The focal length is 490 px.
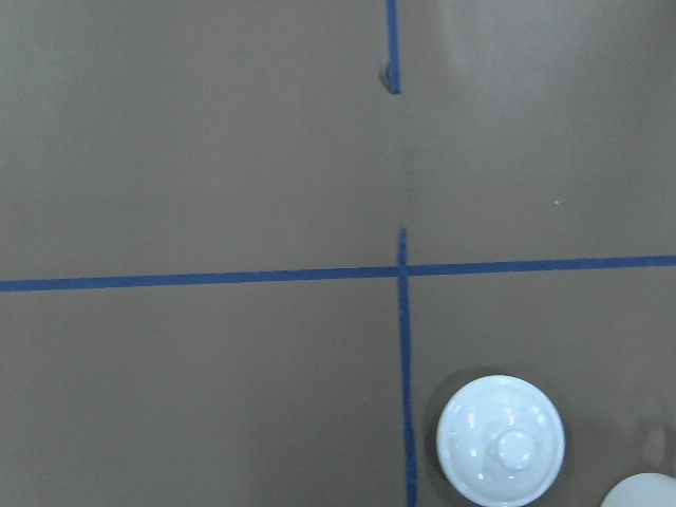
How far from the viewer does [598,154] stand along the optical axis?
46.8 cm

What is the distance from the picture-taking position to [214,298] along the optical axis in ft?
1.446

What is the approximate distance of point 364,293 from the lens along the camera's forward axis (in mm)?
443

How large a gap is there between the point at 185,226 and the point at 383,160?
0.639 feet

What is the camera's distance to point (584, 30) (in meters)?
0.491

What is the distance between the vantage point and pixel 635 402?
43.1cm

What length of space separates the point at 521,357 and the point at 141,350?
336 mm

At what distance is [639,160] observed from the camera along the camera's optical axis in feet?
1.535

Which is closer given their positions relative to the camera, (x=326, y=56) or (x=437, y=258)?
(x=437, y=258)

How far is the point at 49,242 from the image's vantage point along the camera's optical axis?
44.8cm

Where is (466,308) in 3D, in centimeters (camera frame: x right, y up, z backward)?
(11.5, -4.7, -44.2)

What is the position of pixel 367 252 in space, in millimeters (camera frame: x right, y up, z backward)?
(26, 3, -449)

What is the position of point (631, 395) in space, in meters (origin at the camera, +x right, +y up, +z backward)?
(0.258, -0.123, -0.432)

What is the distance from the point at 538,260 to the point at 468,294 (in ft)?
0.237

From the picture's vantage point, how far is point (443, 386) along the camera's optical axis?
431 mm

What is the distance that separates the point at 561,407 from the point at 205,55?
0.465 metres

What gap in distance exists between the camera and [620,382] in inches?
17.07

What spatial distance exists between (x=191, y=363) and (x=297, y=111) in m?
0.253

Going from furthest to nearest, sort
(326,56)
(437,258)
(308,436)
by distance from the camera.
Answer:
(326,56) → (437,258) → (308,436)

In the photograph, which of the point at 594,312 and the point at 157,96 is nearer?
the point at 594,312

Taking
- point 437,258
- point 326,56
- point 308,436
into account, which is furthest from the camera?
point 326,56

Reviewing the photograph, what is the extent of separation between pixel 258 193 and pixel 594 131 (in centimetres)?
32.7
